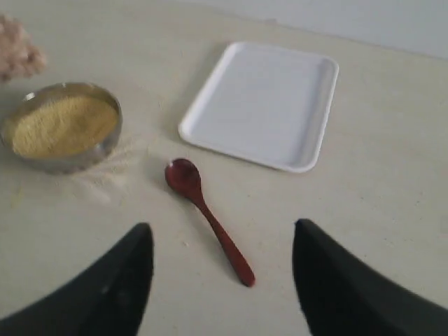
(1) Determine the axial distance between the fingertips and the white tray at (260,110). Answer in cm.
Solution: about 40.7 centimetres
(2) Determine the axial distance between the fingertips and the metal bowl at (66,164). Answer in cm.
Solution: about 26.8 centimetres
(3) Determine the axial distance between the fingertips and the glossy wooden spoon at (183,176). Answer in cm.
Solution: about 28.8 centimetres
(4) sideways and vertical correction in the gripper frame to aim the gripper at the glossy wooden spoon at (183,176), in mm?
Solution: 45 millimetres to the left, then 104 millimetres down
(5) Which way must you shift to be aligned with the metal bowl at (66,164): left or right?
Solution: left
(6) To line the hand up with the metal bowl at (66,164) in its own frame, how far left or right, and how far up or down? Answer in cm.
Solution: 17.5 centimetres to the left, then 7.9 centimetres down
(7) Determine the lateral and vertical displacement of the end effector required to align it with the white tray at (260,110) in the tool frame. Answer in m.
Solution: 0.063 metres to the right, then 0.048 metres down
